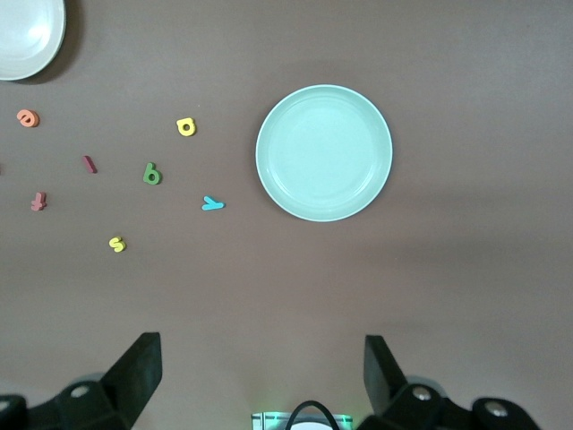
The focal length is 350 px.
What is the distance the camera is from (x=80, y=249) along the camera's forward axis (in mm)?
595

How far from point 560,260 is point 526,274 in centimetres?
5.5

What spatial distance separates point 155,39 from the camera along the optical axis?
49.5 cm

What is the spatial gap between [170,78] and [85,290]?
1.319ft

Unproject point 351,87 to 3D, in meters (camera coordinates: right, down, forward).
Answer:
(0.091, -0.188, 0.502)

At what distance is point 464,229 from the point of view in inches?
21.82

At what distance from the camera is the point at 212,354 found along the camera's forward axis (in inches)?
25.38

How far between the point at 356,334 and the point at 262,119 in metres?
0.403

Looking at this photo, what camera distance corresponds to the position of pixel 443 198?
541 mm

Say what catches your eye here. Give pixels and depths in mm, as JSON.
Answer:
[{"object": "green plate", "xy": [324, 152], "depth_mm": 525}]

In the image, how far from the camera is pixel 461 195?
539 millimetres

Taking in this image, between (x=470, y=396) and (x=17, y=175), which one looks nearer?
(x=17, y=175)

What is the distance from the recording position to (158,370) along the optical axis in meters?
0.147

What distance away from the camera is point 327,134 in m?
0.517

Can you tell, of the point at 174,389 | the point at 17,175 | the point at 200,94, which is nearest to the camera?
the point at 200,94

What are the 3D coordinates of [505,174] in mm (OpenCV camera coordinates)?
(332, -65, 527)

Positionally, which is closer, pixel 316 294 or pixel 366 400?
pixel 316 294

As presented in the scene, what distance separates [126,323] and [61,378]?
0.197 metres
